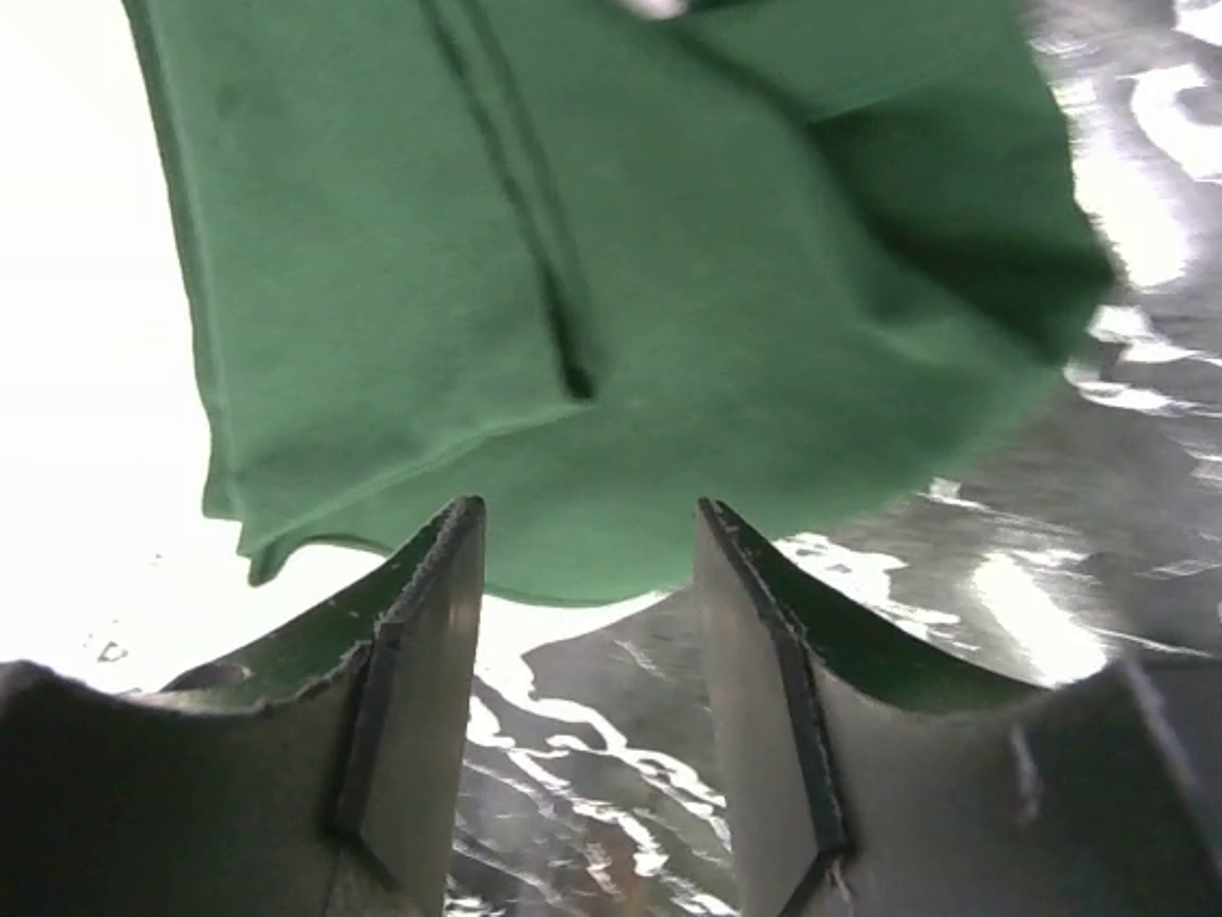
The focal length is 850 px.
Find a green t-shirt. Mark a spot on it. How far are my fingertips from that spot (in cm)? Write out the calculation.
Where the fingertips would meet: pixel (586, 517), depth: about 14.9 cm
Green t-shirt: pixel (556, 256), depth: about 19.3 cm
Forward = object depth - fingertip depth = 19.3 - 14.9 = 4.4 cm
Right of the fingertips: about -0.7 cm
Down from the fingertips: about -5.4 cm
Distance = sqrt(forward^2 + right^2 + down^2) = sqrt(4.4^2 + (-0.7)^2 + (-5.4)^2) = 7.0 cm
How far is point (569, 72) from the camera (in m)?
0.170
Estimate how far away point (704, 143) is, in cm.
16.7
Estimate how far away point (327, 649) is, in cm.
8.2
